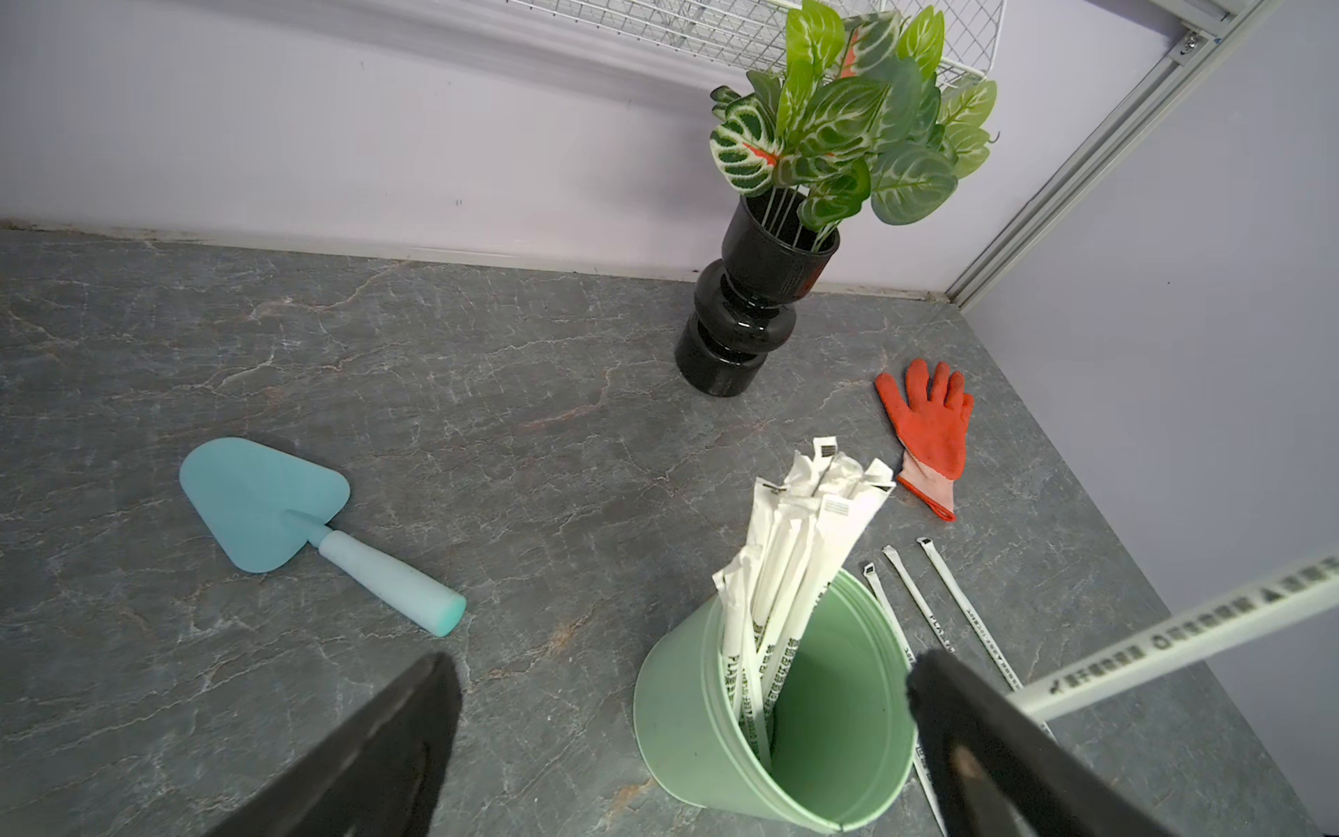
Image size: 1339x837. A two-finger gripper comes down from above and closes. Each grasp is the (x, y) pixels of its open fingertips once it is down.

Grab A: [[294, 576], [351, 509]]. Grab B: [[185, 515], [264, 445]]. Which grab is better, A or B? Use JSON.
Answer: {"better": "A", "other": "off_balance"}

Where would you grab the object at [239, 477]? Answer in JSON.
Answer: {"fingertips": [[307, 590], [362, 513]]}

